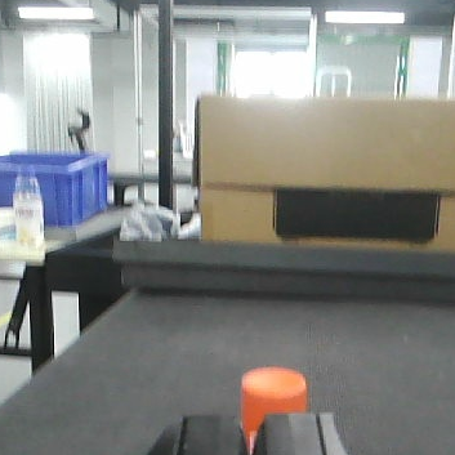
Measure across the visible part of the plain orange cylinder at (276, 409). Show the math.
True size ≈ 4.7 cm
Edge pixels: (241, 409), (307, 409)
Size in pixels = 307 − 241 = 66 px
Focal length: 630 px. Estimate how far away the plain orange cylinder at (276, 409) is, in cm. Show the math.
Distance from the camera = focal length × true size ÷ size in pixels = 630 × 4.7 ÷ 66 = 44.9 cm
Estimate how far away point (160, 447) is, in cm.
10.1
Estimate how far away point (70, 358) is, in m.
0.708
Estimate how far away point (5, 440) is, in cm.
52.9
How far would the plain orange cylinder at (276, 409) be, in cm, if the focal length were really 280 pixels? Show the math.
Distance from the camera = focal length × true size ÷ size in pixels = 280 × 4.7 ÷ 66 = 19.9 cm
